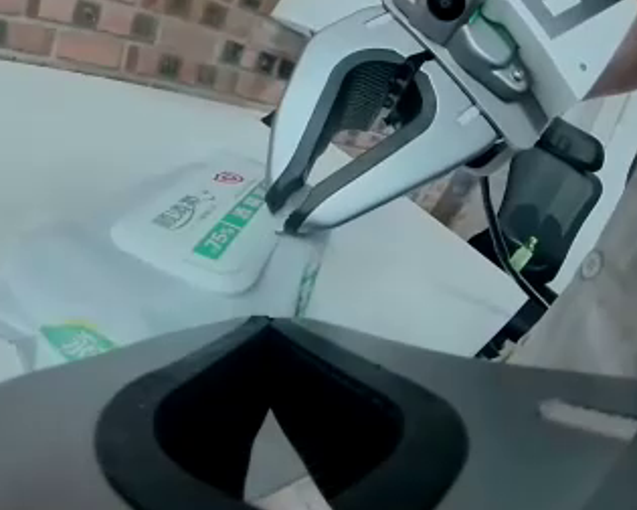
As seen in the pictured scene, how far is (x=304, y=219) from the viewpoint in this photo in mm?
121

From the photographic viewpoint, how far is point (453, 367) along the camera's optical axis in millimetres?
82

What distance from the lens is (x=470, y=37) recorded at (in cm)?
10.8

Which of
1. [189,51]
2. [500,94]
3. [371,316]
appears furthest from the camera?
[189,51]

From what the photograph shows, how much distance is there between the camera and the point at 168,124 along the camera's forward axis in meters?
0.342

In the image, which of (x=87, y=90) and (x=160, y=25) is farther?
(x=160, y=25)

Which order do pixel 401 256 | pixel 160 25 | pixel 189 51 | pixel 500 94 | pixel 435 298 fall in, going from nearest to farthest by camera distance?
pixel 500 94
pixel 435 298
pixel 401 256
pixel 160 25
pixel 189 51

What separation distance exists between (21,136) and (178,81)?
36.5 cm

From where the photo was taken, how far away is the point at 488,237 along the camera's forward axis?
1.320m

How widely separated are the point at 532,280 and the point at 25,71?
1803 millimetres

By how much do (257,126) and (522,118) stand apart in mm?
464

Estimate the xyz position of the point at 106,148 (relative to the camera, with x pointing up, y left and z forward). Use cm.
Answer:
(9.4, 20.3, 23.4)

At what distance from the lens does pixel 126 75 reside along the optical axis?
400mm

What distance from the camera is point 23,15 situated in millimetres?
229

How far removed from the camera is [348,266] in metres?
0.274

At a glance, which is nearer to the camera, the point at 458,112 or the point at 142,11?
the point at 458,112

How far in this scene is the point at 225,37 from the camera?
45.3 centimetres

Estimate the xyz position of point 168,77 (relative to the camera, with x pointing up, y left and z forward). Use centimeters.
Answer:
(31.8, 27.2, 44.7)

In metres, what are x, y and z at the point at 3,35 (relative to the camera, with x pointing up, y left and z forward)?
(0.309, 0.484, 0.229)

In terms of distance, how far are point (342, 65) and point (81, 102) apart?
0.365 metres

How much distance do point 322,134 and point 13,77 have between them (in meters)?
0.457

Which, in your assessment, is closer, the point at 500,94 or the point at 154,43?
the point at 500,94

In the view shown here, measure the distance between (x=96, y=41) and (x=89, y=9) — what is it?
56 mm
